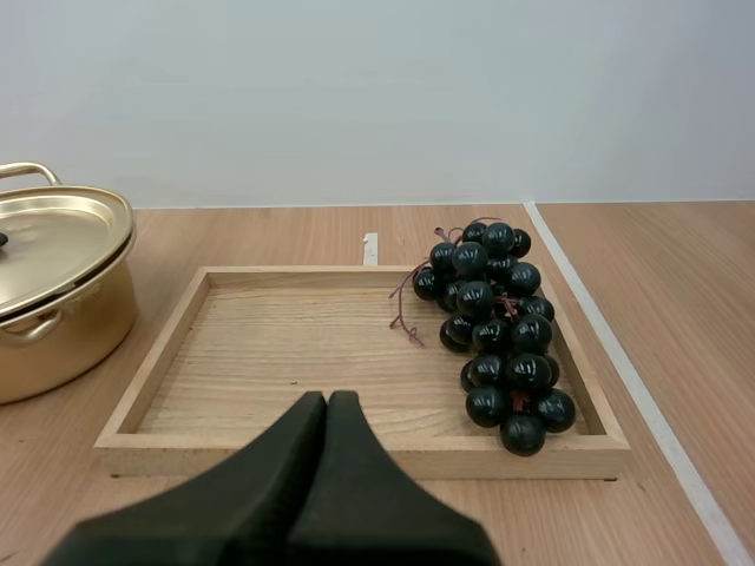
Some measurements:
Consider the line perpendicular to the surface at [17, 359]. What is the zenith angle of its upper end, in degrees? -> 76 deg
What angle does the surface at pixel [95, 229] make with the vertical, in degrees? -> 81 deg
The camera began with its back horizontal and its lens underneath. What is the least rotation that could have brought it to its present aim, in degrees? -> 54 deg
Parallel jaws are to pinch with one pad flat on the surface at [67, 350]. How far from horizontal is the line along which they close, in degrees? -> 14 deg
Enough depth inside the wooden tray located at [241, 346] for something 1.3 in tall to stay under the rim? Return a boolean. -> false
